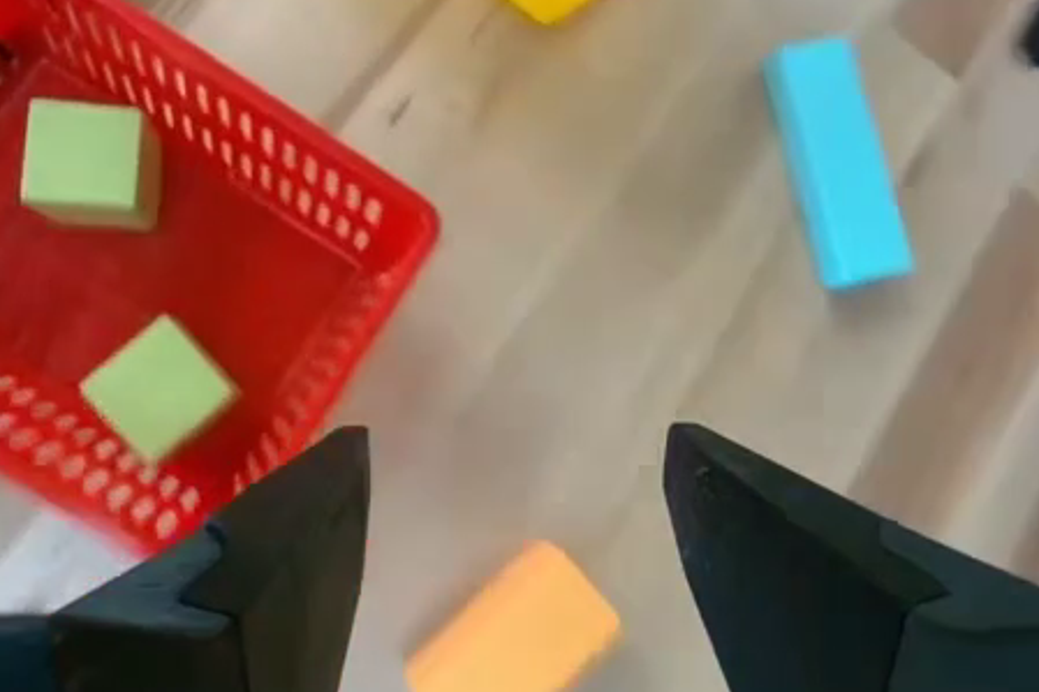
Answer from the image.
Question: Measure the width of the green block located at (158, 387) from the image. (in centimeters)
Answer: 3.1 centimeters

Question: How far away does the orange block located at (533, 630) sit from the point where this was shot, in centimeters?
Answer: 22.2 centimeters

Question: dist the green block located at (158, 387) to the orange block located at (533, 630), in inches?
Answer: 5.1 inches

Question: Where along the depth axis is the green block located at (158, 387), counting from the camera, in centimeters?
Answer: 20.7 centimeters

